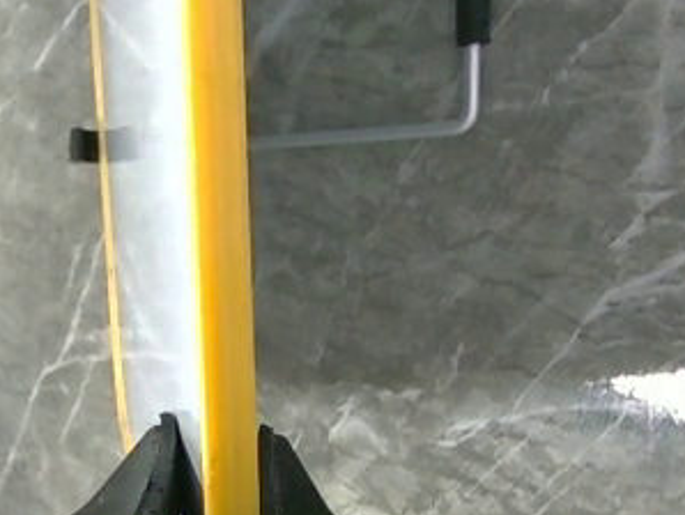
What is the distance between the camera and point 562,396, in inches? Roughly is fine.
11
What is the distance between the camera and point 504,477, in inches? Roughly is fine.
12
What is the distance between the camera and point 534,332, in inches? Roughly is fine.
11
What is the distance between the camera and point 364,279, in inches? Roughly is fine.
13
What is the distance between the camera and point 212,240, in inches? Roughly is fine.
4
What is the distance between the camera and point 635,24, in inches? Roughly is fine.
10
Point 364,279 to point 212,240, how far, in inches? Roughly is fine.
9
